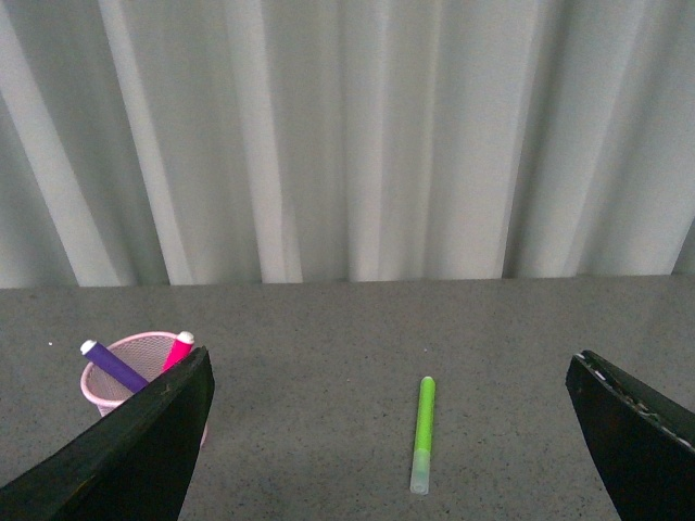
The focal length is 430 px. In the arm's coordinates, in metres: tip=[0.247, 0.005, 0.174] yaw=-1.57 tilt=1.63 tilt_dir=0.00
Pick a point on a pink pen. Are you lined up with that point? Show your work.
Pink pen: at (181, 344)
Spot straight below the gripper: below the image
Gap right in the image ≈ -0.158 m
Gap up in the image ≈ 0.224 m
Image right, in the arm's axes = (cos(yaw), sin(yaw)) = (cos(-1.57), sin(-1.57)) = (0.001, -1.000)
Image up, in the arm's axes = (-sin(yaw), cos(yaw)) = (1.000, 0.001)
Move = gap right * image right + gap up * image up = -0.158 * (0.001, -1.000) + 0.224 * (1.000, 0.001) = (0.224, 0.158) m
New position = tip + move = (0.247, 0.005) + (0.224, 0.158) = (0.471, 0.163) m
Distance to move = sqrt(0.224^2 + 0.158^2) = 0.274 m
Lined up (within 0.02 m)? 0.274 >= 0.02, so no
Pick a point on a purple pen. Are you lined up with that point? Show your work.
Purple pen: at (92, 350)
Spot straight below the gripper: below the image
Gap right in the image ≈ -0.228 m
Gap up in the image ≈ 0.210 m
Image right, in the arm's axes = (cos(yaw), sin(yaw)) = (cos(-1.57), sin(-1.57)) = (0.001, -1.000)
Image up, in the arm's axes = (-sin(yaw), cos(yaw)) = (1.000, 0.001)
Move = gap right * image right + gap up * image up = -0.228 * (0.001, -1.000) + 0.210 * (1.000, 0.001) = (0.210, 0.228) m
New position = tip + move = (0.247, 0.005) + (0.210, 0.228) = (0.457, 0.233) m
Distance to move = sqrt(0.210^2 + 0.228^2) = 0.310 m
Lined up (within 0.02 m)? 0.310 >= 0.02, so no
